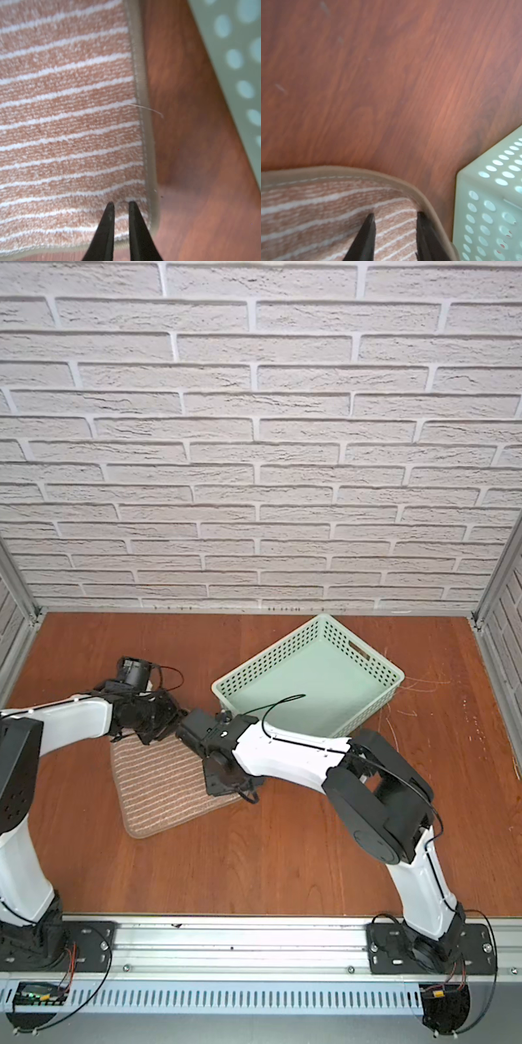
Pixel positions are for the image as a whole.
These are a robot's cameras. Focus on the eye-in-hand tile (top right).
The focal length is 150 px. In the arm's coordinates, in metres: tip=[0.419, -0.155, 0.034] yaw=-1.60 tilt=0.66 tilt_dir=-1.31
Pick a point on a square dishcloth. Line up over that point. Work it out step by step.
Square dishcloth: at (282, 214)
Spot straight below the gripper: (392, 209)
Error right in the image ≈ -0.055 m
Error up in the image ≈ 0.026 m, after correcting for the viewing angle (in raw pixels, the point is below the landing spot)
Image right, in the arm's axes = (cos(yaw), sin(yaw)) = (cos(-1.60), sin(-1.60)) = (-0.029, -1.000)
Image up, in the arm's axes = (-sin(yaw), cos(yaw)) = (1.000, -0.029)
Move = error right × image right + error up × image up = -0.055 × (-0.029, -1.000) + 0.026 × (1.000, -0.029) = (0.028, 0.054) m
Target = tip + move = (0.419, -0.155) + (0.028, 0.054) = (0.447, -0.101) m
Length of the move = √(0.028² + 0.054²) = 0.061 m
Already lined up (within 0.02 m)? 0.061 ≥ 0.02, so no
